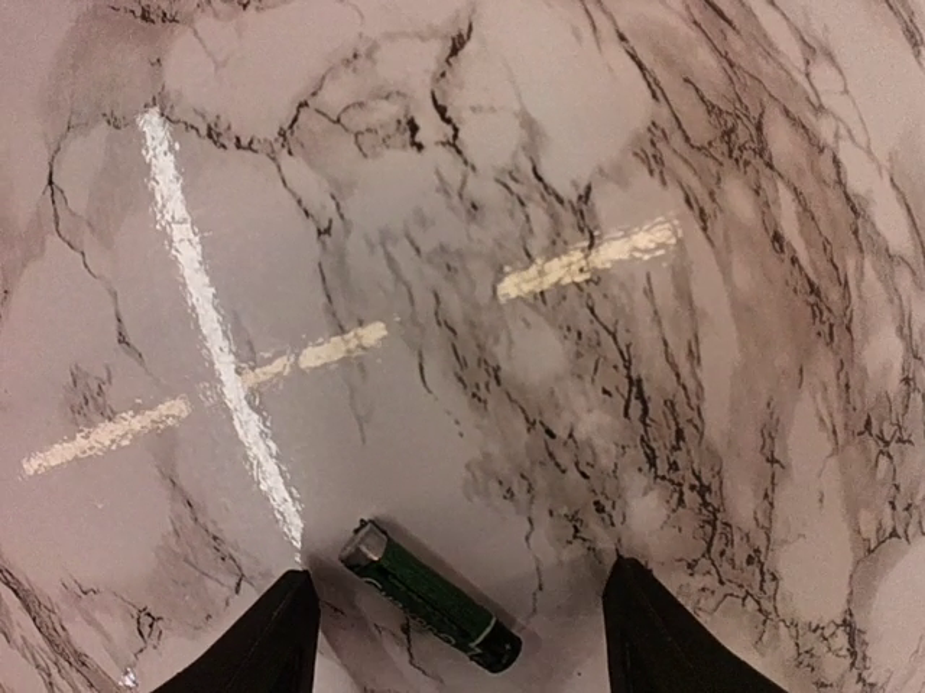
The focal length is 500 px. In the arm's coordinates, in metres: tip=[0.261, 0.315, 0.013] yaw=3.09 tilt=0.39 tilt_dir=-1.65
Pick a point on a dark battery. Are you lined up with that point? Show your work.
Dark battery: pixel (429, 595)
Spot straight below the gripper: (462, 591)
Gap right in the picture ≈ -0.006 m
Gap up in the picture ≈ 0.003 m
Picture right, in the arm's axes = (cos(yaw), sin(yaw)) = (cos(3.09), sin(3.09)) = (-0.999, 0.052)
Picture up, in the arm's axes = (-sin(yaw), cos(yaw)) = (-0.052, -0.999)
Move = gap right × picture right + gap up × picture up = -0.006 × (-0.999, 0.052) + 0.003 × (-0.052, -0.999) = (0.006, -0.003) m
Goal = tip + move = (0.261, 0.315) + (0.006, -0.003) = (0.267, 0.312) m
Distance to move = √(0.006² + (-0.003)²) = 0.007 m
Lined up (within 0.02 m)? 0.007 < 0.02, so yes
